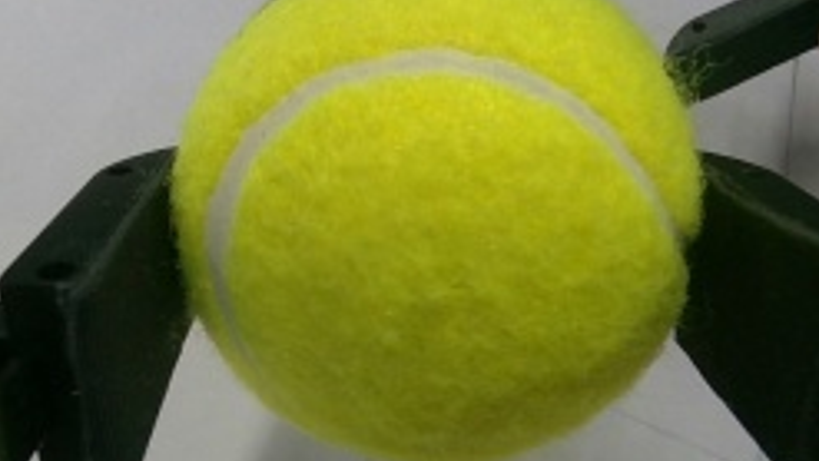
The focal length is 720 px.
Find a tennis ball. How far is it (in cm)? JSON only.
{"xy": [436, 180], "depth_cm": 7.2}
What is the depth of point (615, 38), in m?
0.080
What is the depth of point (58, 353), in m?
0.072
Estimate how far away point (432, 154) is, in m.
0.072
